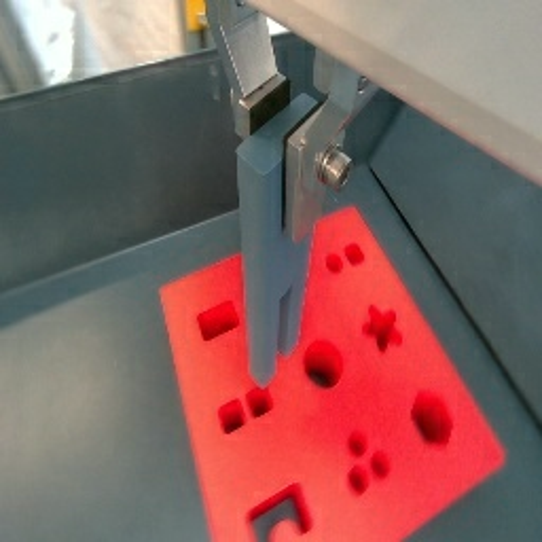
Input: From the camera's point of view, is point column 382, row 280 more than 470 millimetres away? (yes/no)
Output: No
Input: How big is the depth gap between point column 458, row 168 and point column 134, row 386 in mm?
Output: Something like 61 millimetres.
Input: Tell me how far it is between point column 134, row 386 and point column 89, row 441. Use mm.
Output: My estimate is 52 millimetres.
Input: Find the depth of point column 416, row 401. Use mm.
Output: Around 294 millimetres.
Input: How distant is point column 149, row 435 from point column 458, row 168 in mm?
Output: About 409 millimetres.
